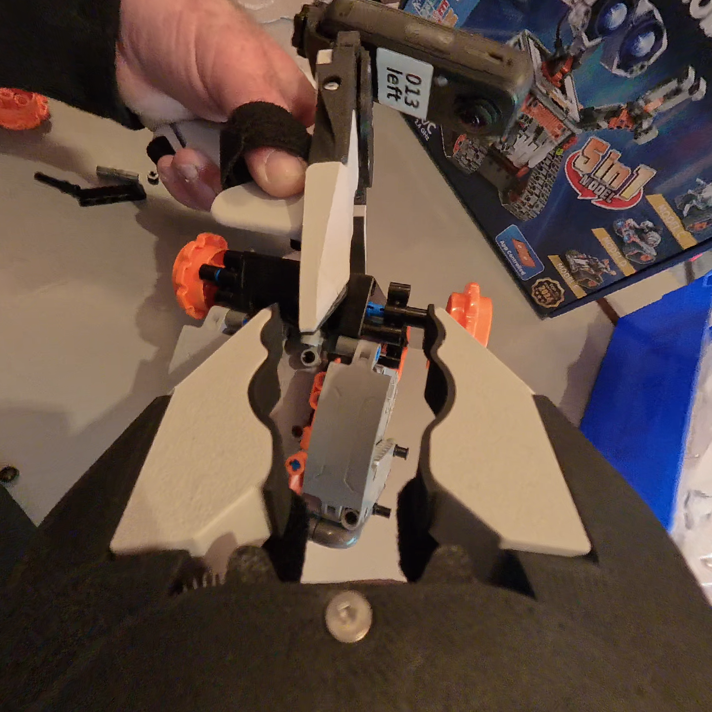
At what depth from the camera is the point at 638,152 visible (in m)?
0.279

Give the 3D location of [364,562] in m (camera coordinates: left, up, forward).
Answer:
(-0.006, -0.136, 0.261)

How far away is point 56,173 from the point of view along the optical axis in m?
0.249

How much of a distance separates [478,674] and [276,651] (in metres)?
0.023

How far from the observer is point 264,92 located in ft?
0.543

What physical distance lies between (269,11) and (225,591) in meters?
0.464

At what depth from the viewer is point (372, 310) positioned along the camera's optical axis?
0.151 meters

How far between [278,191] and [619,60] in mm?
274

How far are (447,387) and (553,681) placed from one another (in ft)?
0.194

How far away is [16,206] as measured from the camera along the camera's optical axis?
23.5 cm

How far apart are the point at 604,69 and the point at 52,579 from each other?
1.266 feet

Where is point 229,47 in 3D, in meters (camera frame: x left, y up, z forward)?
(0.054, 0.132, 0.163)

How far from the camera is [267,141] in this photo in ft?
0.492

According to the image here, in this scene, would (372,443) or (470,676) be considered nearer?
(470,676)

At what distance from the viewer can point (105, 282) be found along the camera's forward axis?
0.244 metres

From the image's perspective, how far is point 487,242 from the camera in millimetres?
398

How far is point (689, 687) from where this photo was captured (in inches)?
1.90

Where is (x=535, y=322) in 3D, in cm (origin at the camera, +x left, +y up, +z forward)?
(-18.1, 3.5, 39.4)

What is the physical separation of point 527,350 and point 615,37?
241 millimetres
